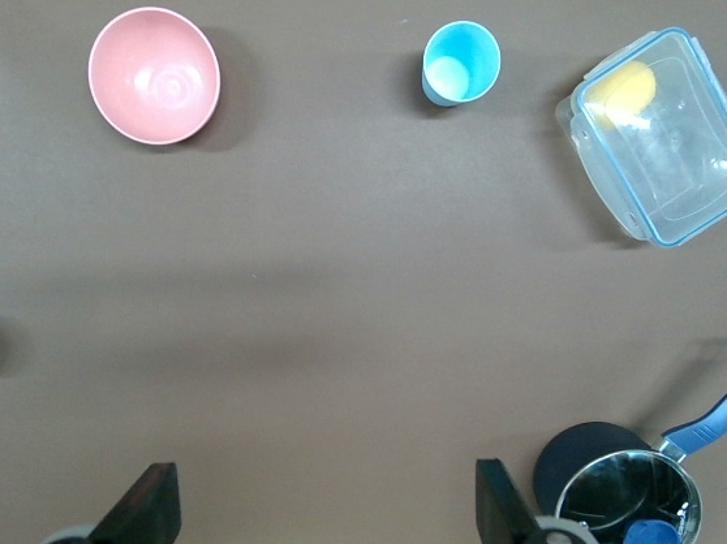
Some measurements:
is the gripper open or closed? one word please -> open
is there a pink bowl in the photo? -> yes, there's a pink bowl
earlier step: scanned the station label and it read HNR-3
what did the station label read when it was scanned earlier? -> the station label read HNR-3.
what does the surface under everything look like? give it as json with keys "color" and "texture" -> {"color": "grey-brown", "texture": "smooth"}
Please report the distance between the lens and pixel (588, 452). Reply in plain English. -> From the lens, pixel (588, 452) is about 580 millimeters away.
